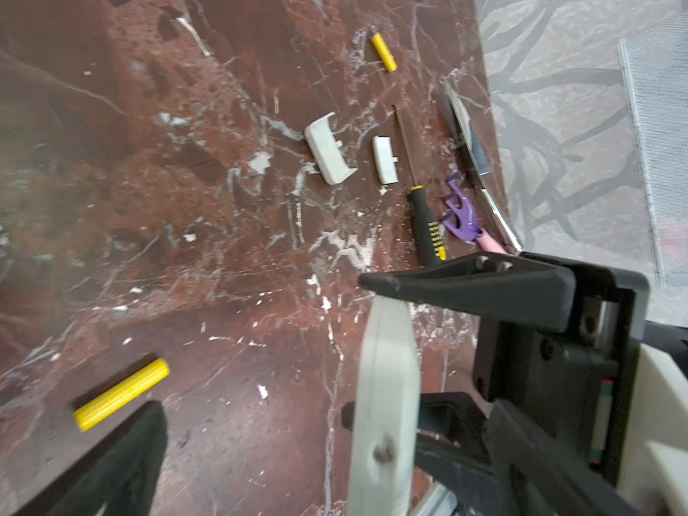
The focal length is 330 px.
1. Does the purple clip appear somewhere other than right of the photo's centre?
no
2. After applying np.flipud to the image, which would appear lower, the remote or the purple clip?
the purple clip
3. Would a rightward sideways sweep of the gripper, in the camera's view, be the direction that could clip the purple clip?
yes
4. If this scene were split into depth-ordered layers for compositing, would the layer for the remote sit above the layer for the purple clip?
yes
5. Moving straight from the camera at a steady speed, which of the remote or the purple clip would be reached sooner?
the remote
